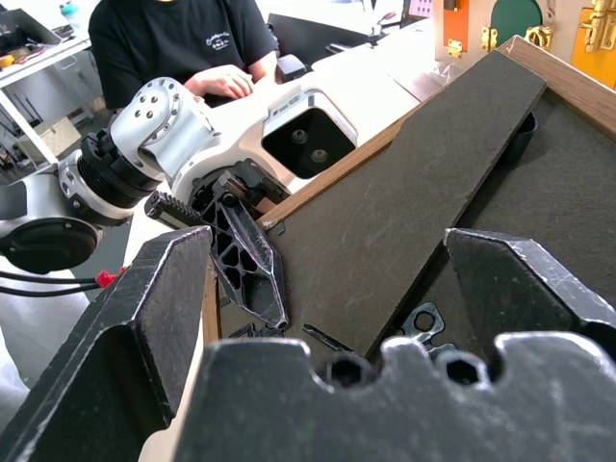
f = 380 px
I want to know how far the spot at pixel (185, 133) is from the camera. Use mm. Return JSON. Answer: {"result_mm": 239}
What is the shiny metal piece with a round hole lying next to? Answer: It is lying next to the long dark board in the wooden-edged tray.
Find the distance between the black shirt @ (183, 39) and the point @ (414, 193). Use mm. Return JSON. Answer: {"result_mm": 984}
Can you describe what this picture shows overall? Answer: A wrist-camera view shows dark gripper jaws over a wooden-edged tray holding a long dark board and metal pieces, with another robot arm reaching in and a person seated behind.
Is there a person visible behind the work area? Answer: Yes, partly visible.
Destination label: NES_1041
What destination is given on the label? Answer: NES_1041
